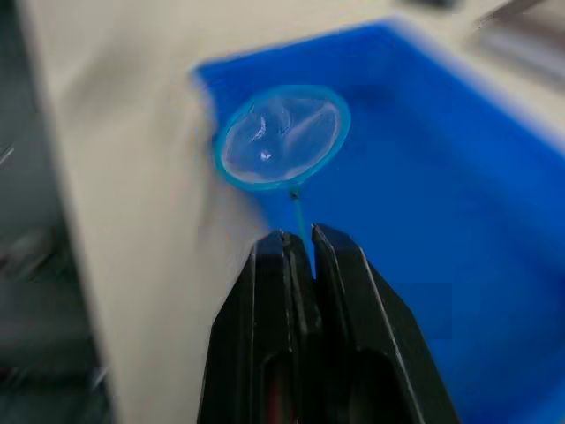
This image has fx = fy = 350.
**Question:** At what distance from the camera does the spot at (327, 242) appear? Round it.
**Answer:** It's about 8 centimetres away.

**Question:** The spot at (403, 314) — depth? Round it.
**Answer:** It's roughly 6 centimetres from the lens.

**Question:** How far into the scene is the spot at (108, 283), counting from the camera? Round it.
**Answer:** Around 26 centimetres.

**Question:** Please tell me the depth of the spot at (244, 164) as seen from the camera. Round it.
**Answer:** It's roughly 18 centimetres from the lens.

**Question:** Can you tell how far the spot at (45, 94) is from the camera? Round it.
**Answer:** Approximately 40 centimetres.

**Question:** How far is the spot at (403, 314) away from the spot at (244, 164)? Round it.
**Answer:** I'd say 13 centimetres.

